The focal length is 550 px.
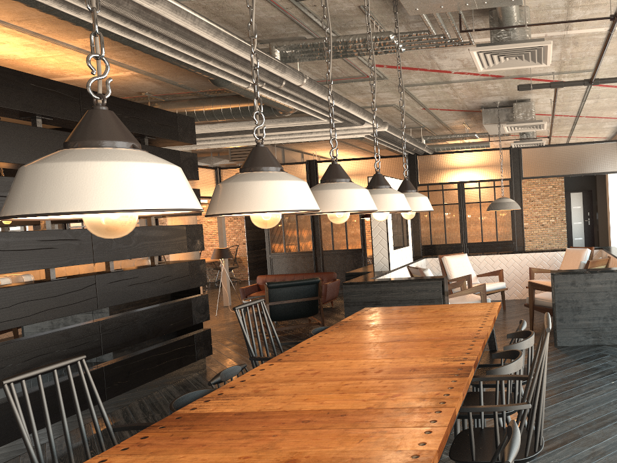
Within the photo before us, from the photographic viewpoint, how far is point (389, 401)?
2.19 meters

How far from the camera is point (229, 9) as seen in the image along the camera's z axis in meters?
4.38

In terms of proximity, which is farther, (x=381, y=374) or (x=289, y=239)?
(x=289, y=239)

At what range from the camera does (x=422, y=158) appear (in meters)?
10.3

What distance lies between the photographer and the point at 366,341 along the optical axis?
3.36m

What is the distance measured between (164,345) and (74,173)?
5.05 m

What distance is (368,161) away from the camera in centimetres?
1069

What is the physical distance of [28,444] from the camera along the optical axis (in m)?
2.34

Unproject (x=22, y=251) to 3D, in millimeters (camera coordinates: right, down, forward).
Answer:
(-1936, 148, 4765)

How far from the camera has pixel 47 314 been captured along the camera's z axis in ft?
16.1

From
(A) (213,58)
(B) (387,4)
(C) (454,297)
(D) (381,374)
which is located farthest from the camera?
(C) (454,297)

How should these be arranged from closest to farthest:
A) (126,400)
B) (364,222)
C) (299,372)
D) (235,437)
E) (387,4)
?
(235,437), (299,372), (387,4), (126,400), (364,222)

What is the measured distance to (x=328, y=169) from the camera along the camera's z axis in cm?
256

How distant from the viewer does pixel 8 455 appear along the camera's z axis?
15.2 feet

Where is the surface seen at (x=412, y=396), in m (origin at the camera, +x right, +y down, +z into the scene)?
(0.41, 0.67, 2.20)

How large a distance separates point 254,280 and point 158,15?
13716 mm

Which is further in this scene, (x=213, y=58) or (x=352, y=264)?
(x=352, y=264)

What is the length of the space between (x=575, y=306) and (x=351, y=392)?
4026 mm

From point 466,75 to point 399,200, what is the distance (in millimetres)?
3584

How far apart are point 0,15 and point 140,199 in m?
4.17

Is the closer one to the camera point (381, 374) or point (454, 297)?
point (381, 374)

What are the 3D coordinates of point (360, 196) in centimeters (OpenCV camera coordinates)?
(23, -16, 247)

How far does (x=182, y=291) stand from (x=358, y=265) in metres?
5.98
